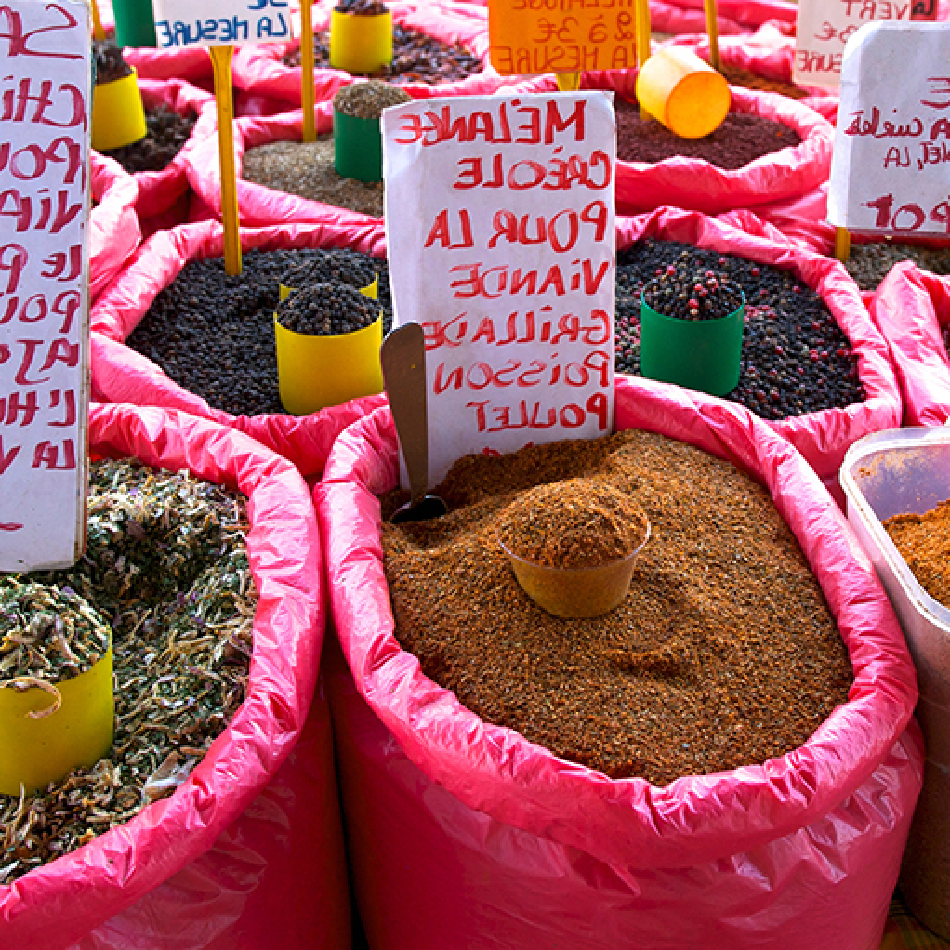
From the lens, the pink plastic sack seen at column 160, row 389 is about 141.8 cm away.
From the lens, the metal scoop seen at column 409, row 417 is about 127.1 cm away.
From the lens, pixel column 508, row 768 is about 104.3 cm away.
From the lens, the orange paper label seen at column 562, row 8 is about 163.2 cm away.
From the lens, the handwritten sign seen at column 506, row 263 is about 130.9 cm away.
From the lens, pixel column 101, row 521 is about 120.5 cm away.
